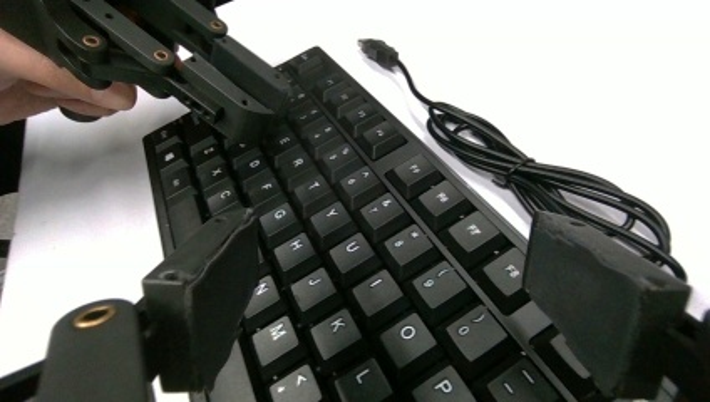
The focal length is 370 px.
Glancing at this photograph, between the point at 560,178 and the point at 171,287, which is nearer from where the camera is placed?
the point at 171,287

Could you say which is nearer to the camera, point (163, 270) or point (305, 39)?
point (163, 270)

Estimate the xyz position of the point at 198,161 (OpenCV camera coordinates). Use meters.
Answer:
(-0.084, -0.021, 0.195)

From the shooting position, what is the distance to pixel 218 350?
2.82 inches

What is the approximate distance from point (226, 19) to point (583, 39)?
0.971 feet

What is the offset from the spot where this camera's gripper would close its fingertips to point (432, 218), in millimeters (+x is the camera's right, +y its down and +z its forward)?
(21, 0, 27)

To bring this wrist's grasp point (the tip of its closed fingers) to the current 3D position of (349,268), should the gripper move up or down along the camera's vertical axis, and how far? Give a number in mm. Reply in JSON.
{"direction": "down", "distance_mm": 18}

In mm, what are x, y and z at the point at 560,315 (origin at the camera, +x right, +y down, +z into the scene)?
(45, 25, 79)

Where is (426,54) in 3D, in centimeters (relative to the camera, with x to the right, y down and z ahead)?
(4.8, -9.9, 24.5)

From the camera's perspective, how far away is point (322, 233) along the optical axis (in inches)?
5.76

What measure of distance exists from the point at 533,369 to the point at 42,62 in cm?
22.5

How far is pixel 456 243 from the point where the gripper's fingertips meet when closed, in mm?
34

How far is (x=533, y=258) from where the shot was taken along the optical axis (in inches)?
3.44

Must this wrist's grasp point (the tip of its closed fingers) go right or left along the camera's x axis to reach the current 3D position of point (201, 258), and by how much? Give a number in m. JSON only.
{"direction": "left", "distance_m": 0.038}

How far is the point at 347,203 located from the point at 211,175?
77mm

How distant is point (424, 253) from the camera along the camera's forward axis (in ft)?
0.429

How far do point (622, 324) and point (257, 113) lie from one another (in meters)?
0.148

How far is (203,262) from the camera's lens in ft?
0.222

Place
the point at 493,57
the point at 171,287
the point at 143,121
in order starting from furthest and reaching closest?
the point at 143,121 > the point at 493,57 > the point at 171,287

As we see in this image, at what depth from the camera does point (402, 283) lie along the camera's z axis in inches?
5.15

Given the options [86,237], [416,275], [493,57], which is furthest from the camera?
[493,57]

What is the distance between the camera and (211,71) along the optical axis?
16.3 centimetres

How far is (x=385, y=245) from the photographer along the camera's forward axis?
0.136 metres

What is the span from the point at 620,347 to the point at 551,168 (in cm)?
10.5

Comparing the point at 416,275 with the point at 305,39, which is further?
the point at 305,39

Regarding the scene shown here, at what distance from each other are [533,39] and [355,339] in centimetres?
21.8

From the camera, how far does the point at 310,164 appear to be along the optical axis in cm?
17.2
